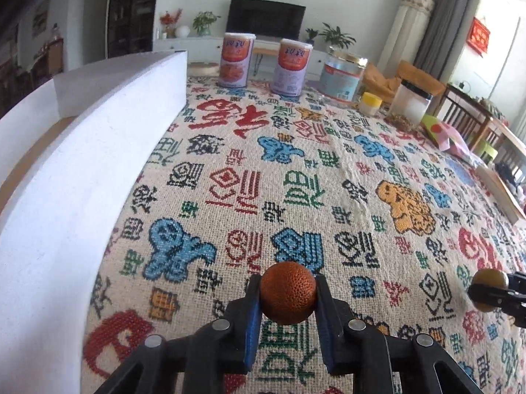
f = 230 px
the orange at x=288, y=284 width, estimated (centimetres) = 2.6
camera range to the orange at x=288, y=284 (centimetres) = 10.2
